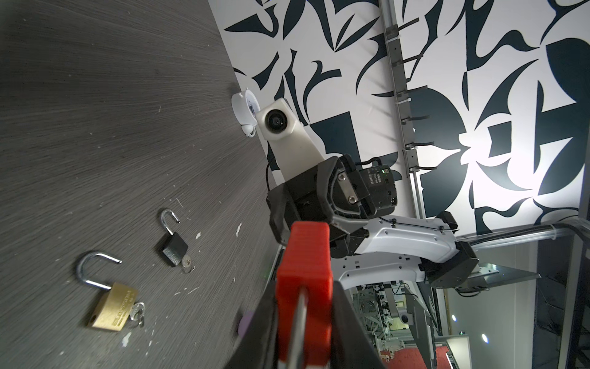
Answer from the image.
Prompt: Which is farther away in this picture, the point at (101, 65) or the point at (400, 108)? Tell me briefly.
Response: The point at (400, 108).

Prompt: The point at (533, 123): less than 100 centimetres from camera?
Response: Yes.

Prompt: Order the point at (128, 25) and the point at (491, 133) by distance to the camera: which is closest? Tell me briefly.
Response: the point at (128, 25)

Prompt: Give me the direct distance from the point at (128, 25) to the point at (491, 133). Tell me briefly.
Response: approx 88.5 centimetres

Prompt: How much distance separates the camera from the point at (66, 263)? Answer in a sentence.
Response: I'd say 18.0 centimetres.

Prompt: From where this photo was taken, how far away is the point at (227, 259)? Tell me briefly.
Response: Around 37.8 centimetres.

